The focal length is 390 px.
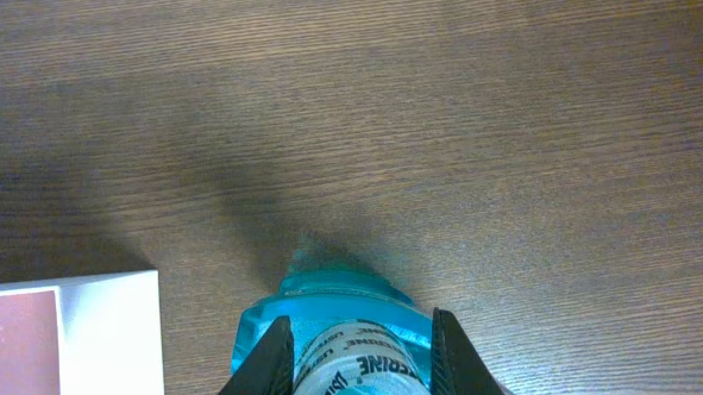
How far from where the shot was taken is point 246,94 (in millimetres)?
257

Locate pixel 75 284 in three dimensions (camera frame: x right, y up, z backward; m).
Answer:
(-0.117, -0.037, -0.160)

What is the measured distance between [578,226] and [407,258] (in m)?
0.119

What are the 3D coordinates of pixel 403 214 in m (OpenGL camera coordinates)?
(0.034, -0.011, -0.255)

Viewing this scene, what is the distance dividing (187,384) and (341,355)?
0.202 meters

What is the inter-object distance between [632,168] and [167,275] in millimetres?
320

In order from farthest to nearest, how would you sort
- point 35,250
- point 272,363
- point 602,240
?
point 602,240 > point 35,250 > point 272,363

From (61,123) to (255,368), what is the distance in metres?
0.261

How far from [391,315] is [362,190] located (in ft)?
0.450

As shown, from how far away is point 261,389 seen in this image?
0.201 feet

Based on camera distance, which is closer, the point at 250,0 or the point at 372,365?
the point at 372,365

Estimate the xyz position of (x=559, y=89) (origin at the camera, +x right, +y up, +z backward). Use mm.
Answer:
(146, 76, -273)

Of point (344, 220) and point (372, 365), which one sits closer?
point (372, 365)

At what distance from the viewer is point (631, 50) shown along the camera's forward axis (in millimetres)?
280

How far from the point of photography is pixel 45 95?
0.247 meters

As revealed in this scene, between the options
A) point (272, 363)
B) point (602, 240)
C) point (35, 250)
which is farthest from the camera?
point (602, 240)

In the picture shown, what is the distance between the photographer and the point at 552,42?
27.7 cm

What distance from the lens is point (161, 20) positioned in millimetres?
258

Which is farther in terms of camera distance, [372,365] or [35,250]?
[35,250]

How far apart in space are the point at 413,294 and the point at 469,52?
171 mm

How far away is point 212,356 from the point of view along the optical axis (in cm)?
23.7

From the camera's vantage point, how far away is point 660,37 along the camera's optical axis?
28.3cm

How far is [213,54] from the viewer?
258mm
